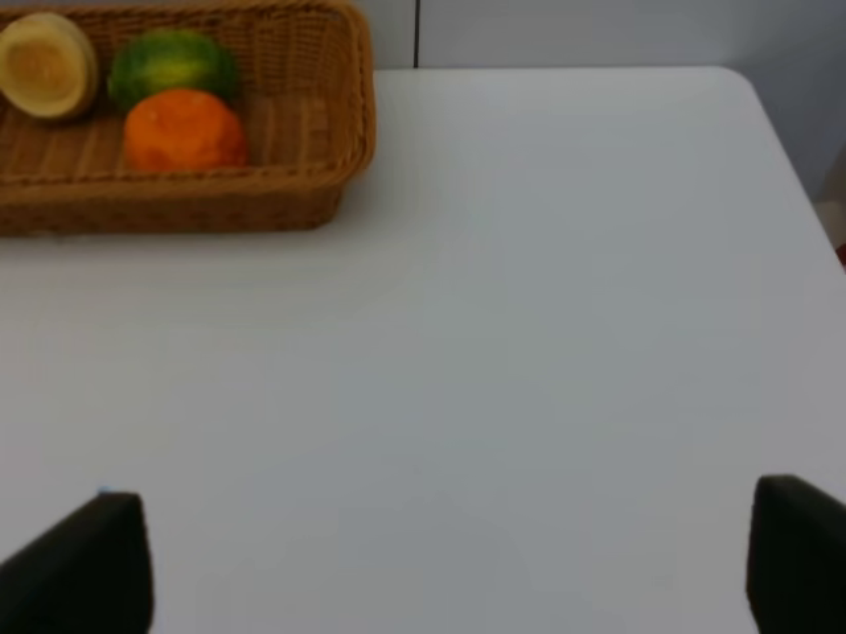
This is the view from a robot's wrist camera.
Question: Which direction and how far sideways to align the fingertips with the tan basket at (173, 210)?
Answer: left by 15.8 centimetres

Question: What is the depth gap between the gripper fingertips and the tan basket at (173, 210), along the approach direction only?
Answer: 39.0 centimetres

